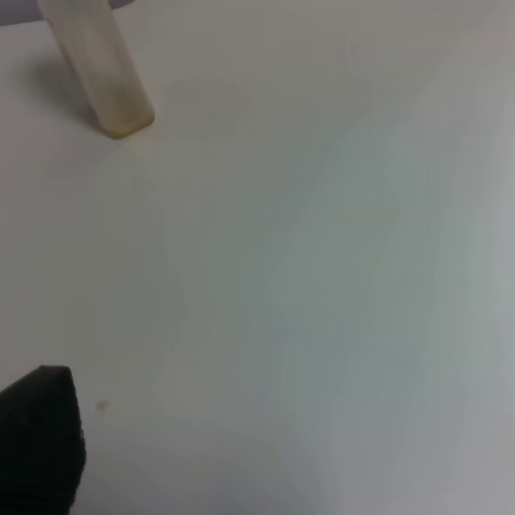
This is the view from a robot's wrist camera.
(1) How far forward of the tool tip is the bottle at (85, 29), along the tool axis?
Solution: Still 0.367 meters.
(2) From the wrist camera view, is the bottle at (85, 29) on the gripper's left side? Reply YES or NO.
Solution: YES.
